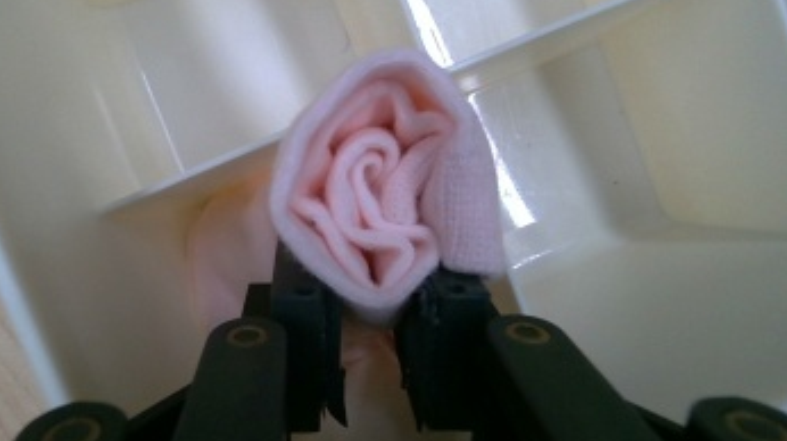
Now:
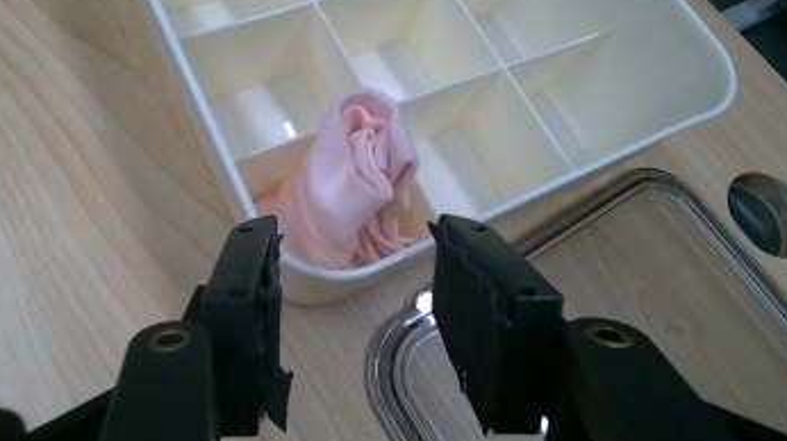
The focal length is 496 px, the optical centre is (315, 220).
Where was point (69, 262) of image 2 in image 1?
out of view
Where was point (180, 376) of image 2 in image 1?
on the gripper
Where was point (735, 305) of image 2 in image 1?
out of view
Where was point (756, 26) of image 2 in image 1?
out of view
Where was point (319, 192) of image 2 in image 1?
moved
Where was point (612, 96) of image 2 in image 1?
out of view
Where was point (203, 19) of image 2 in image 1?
out of view
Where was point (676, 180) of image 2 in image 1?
out of view
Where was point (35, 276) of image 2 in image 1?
out of view
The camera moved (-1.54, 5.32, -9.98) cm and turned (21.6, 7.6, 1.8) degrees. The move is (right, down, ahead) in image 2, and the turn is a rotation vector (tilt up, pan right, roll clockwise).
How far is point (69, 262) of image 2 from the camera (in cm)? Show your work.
In image 1: out of view, so can't triangulate
Depth ≈ 20.4 cm
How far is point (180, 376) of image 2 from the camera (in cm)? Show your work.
In image 1: it moves with the camera, so can't triangulate
Depth ≈ 6.0 cm
